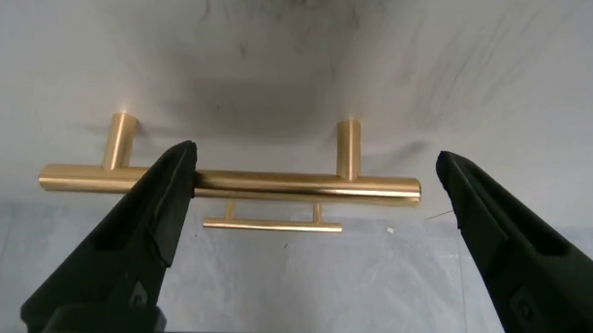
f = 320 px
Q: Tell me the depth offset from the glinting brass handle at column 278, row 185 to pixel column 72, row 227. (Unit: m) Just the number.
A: 0.385
